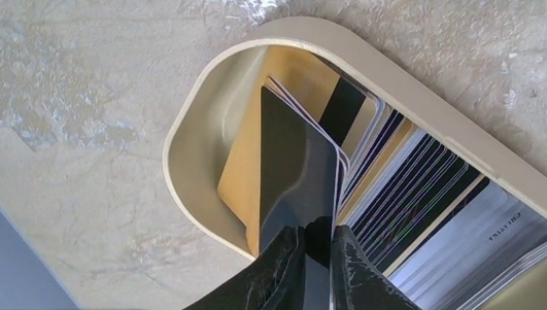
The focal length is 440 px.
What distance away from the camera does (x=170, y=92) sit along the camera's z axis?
0.222m

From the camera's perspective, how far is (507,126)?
0.593 feet

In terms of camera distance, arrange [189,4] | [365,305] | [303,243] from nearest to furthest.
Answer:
[365,305] < [303,243] < [189,4]

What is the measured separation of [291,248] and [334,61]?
6.3cm

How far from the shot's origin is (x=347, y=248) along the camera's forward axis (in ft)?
0.380

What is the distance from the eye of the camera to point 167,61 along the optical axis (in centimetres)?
21.4

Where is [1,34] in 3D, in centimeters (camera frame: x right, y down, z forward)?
(-12.9, -5.8, 23.4)

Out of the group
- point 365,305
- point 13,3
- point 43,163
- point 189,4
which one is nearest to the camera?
point 365,305

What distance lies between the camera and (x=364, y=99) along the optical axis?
15.0 centimetres

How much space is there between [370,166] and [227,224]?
0.073 metres

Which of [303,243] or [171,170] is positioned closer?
[303,243]

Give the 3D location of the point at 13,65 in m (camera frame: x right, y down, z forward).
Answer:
(-0.127, -0.044, 0.241)

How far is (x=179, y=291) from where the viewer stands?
0.302 metres

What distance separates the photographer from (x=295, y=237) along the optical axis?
0.426ft

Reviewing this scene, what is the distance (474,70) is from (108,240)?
23.7 centimetres

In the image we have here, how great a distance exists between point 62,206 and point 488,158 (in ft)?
0.808

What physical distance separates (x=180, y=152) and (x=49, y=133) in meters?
0.107

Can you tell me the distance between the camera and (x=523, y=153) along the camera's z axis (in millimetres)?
185

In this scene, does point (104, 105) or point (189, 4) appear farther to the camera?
point (104, 105)

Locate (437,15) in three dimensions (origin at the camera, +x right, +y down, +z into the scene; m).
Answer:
(0.065, -0.055, 0.168)

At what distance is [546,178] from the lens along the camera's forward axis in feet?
0.584

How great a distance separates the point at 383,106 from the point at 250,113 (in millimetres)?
56

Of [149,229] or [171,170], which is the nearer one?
[171,170]
